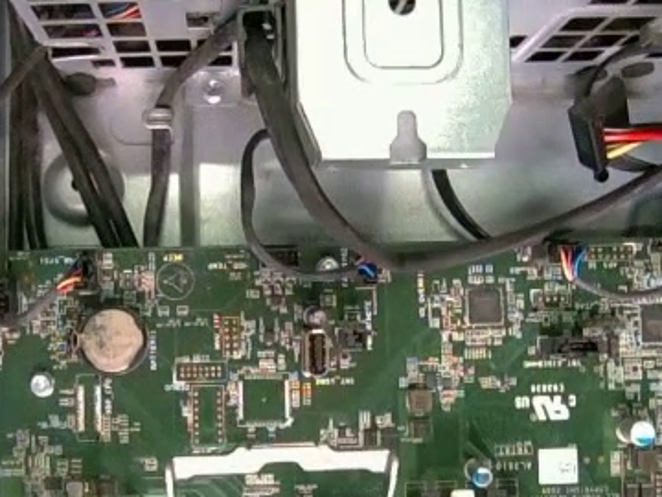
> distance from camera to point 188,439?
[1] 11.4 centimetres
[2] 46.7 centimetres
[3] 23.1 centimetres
3
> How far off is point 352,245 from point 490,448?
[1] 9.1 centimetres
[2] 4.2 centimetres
1
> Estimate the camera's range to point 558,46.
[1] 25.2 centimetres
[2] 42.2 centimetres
1
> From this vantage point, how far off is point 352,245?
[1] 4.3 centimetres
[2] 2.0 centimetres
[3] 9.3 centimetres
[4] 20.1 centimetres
4
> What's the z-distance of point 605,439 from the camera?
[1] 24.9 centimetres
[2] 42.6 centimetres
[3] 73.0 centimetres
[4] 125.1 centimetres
1
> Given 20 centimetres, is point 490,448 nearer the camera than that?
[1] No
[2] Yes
1
